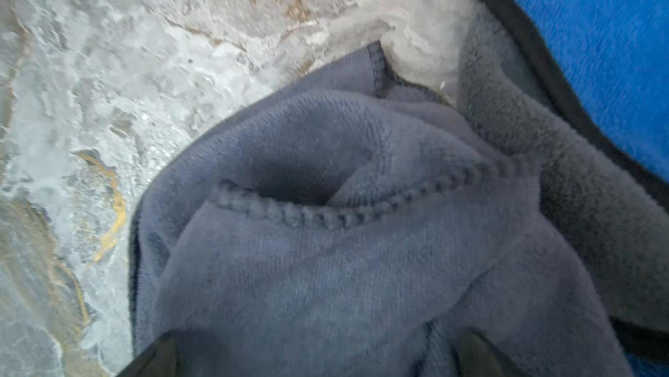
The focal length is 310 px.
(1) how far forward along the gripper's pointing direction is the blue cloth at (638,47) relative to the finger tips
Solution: approx. 58 mm
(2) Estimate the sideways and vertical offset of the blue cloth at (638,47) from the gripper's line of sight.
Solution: right by 115 mm, up by 77 mm
